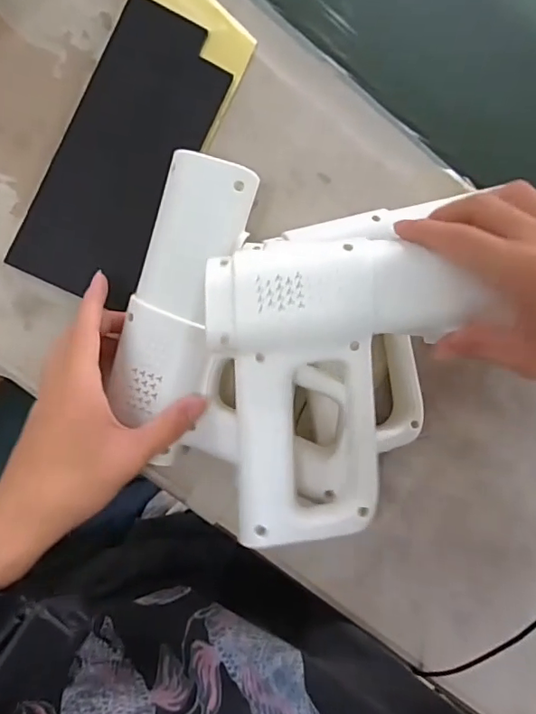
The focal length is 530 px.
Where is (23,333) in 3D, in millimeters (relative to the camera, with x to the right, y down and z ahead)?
(-179, -17, 390)

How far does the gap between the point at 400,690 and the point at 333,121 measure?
414mm

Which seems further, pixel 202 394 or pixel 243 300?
pixel 202 394

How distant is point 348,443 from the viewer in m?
0.34

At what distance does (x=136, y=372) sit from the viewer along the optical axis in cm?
35.9

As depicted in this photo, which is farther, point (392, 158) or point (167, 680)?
point (392, 158)

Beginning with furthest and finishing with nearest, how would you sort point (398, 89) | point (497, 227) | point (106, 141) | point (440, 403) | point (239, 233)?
point (398, 89), point (440, 403), point (106, 141), point (239, 233), point (497, 227)

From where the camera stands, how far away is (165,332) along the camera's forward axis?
1.188ft

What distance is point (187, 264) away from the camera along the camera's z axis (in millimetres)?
361

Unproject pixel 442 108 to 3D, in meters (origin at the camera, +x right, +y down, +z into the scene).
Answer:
(0.161, -0.230, 0.493)

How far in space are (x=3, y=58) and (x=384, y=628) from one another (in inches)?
20.46

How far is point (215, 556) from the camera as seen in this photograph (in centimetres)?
48.7

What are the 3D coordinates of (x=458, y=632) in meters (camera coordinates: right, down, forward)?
(0.157, 0.227, 0.439)

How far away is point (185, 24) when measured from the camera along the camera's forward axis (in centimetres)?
39.7

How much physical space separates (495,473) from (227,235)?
0.30 meters

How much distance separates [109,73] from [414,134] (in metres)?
0.24

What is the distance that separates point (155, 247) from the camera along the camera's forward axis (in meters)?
0.37

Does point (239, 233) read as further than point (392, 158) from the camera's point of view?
No

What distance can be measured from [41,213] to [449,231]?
28.2 centimetres

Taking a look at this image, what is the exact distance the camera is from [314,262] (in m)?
0.32

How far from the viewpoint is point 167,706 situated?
34.0cm

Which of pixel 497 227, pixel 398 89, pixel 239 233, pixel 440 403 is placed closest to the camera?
pixel 497 227

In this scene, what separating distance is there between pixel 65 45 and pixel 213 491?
0.35 m
